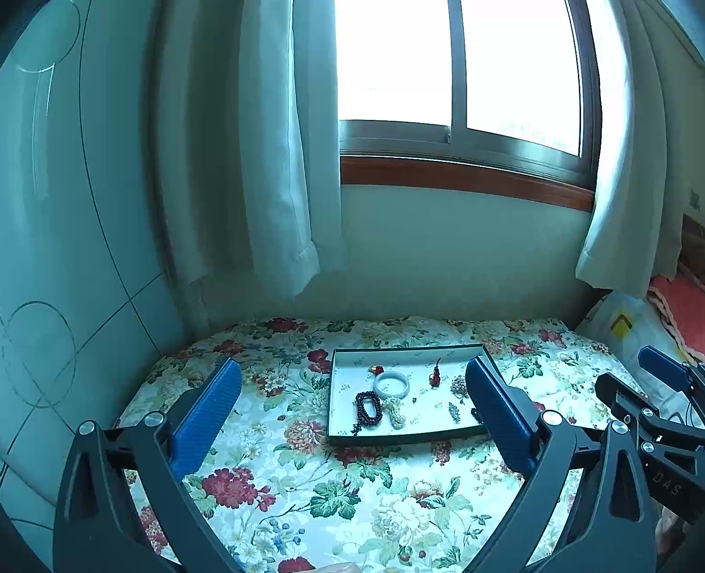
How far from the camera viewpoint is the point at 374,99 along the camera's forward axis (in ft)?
2.24

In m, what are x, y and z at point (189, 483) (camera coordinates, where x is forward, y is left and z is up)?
(0.297, 0.256, -0.310)

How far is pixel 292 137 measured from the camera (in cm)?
45.5

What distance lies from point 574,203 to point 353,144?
2.306ft

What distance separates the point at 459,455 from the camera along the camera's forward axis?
1.195 feet

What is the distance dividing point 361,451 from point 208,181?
2.095ft

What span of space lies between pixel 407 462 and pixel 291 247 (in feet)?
1.41

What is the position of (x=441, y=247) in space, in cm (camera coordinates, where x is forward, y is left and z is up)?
(71.6, -23.8, 10.5)

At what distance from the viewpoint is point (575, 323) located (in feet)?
2.68

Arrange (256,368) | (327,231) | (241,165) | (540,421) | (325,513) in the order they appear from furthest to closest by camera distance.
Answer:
(327,231) → (256,368) → (241,165) → (325,513) → (540,421)

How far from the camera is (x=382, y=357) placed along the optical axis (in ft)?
1.86

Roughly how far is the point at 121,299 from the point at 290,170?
0.51m

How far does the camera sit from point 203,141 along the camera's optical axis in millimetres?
499

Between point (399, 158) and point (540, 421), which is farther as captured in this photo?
point (399, 158)

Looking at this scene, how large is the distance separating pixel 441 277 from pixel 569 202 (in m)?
0.49

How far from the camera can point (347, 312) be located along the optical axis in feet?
2.63

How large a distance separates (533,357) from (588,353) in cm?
20.1

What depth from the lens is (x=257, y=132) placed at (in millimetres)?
405

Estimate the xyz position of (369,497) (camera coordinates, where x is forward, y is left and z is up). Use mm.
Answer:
(314, -24, -301)

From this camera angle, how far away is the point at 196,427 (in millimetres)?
78

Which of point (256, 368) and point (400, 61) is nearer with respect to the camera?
point (256, 368)

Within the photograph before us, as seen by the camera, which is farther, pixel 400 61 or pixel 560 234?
pixel 560 234

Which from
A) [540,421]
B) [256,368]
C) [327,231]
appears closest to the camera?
[540,421]
